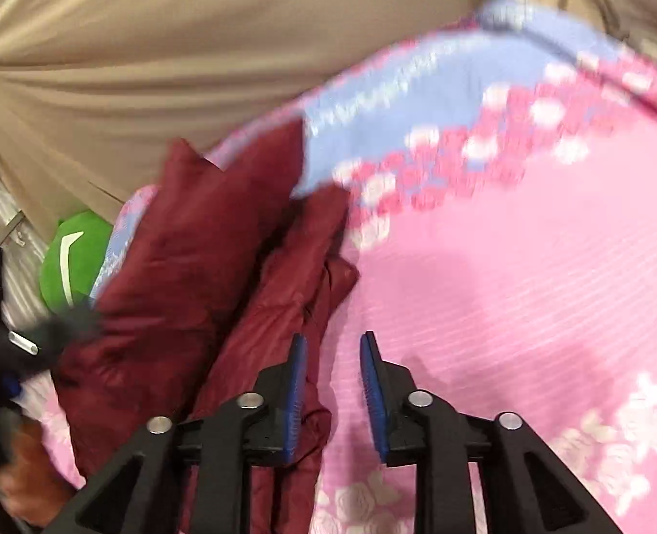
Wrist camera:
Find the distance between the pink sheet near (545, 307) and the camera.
The estimated depth of the pink sheet near (545, 307) from the camera is 13.1 cm.
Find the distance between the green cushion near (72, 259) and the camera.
The estimated depth of the green cushion near (72, 259) from the camera is 69.9 cm.
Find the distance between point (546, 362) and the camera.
The estimated depth of point (546, 362) from the camera is 11.4 cm.
